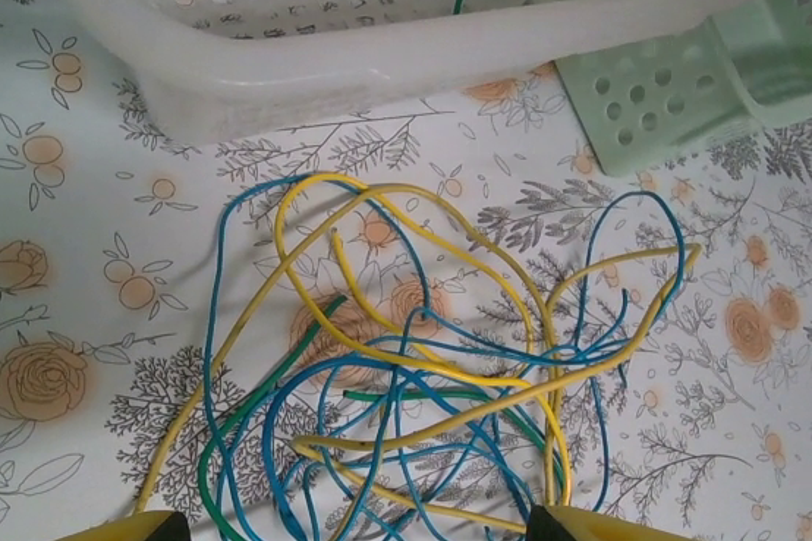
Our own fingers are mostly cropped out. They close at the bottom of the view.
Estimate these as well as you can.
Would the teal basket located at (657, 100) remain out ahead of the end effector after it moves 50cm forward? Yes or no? No.
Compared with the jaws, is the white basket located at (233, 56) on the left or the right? Left.
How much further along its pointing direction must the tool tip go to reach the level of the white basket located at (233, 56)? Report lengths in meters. 0.064m.
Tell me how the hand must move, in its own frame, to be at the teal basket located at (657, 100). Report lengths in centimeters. 14.5cm right, then 5.0cm up, then 22.0cm forward.
